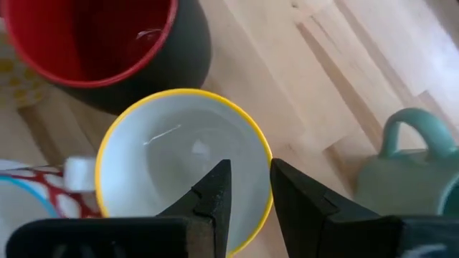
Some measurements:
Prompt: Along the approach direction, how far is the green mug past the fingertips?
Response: 0.028 metres

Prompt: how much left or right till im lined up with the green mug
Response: 0.097 metres right

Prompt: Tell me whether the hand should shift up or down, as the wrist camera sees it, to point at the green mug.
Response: down

